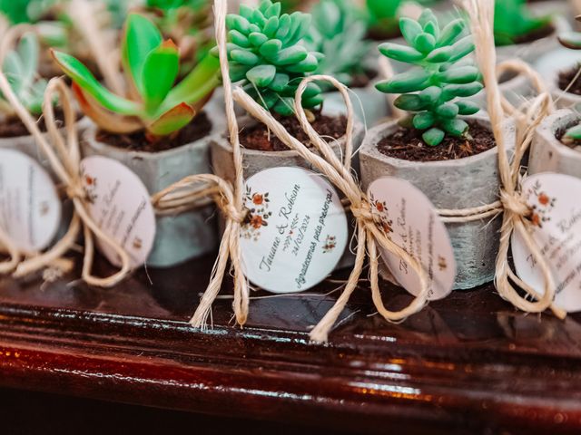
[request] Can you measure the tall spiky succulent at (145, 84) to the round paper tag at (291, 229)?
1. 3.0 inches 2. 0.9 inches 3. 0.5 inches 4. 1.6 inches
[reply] 1
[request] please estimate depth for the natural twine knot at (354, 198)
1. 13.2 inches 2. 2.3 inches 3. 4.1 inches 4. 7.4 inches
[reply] 1
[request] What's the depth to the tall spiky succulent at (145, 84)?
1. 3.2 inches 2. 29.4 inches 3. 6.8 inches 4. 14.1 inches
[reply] 4
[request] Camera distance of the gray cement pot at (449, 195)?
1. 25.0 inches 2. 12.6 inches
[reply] 2
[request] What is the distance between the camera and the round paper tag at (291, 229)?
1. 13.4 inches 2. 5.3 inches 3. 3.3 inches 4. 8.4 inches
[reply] 1
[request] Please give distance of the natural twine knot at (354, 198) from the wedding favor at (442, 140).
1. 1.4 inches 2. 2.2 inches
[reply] 1
